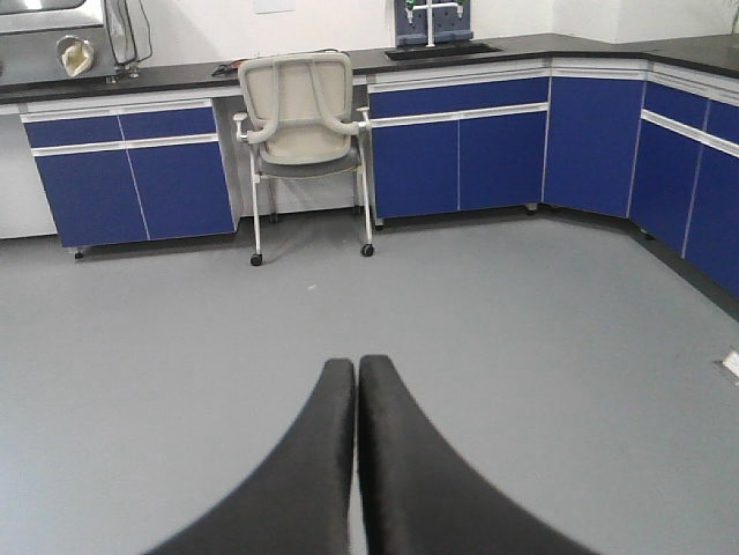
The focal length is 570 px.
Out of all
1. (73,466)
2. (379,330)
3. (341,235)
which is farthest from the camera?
(341,235)

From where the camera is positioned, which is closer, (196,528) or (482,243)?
(196,528)

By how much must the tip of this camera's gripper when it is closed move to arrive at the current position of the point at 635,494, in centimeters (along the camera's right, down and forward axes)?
(61.6, 50.4, 114.8)

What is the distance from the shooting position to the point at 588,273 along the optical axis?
2.189 metres

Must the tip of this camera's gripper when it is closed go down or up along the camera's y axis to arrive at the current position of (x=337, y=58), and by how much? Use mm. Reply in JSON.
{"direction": "up", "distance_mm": 746}

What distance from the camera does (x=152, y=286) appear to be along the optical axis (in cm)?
235.7

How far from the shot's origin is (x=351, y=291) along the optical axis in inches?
86.50

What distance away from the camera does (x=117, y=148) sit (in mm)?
2426

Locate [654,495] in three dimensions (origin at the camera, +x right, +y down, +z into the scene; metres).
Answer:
(0.654, 0.535, 1.262)

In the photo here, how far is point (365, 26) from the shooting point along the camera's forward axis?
294.7 cm

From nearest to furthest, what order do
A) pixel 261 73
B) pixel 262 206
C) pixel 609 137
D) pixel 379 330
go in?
pixel 379 330
pixel 261 73
pixel 609 137
pixel 262 206

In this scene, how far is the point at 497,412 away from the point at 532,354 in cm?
29.6

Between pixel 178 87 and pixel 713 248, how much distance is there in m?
2.061

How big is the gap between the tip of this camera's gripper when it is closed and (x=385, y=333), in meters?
1.812

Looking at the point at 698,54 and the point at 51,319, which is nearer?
the point at 698,54

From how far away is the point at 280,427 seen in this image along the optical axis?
1.541 metres

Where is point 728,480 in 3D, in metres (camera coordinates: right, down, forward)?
(0.833, 0.512, 1.284)

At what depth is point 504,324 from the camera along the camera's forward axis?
6.282ft

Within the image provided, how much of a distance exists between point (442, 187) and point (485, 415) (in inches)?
51.65

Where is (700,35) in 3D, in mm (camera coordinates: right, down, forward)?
(1469, -922, 2455)

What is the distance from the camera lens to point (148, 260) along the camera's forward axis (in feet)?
8.527

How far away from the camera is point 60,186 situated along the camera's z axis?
247.2cm

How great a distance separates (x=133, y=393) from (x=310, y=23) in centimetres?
203.4

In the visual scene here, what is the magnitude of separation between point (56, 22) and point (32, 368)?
1.394 meters

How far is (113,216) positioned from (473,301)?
161.4cm

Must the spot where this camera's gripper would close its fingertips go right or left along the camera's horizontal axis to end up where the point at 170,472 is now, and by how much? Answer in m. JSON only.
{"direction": "left", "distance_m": 0.458}

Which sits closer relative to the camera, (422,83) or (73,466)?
(73,466)
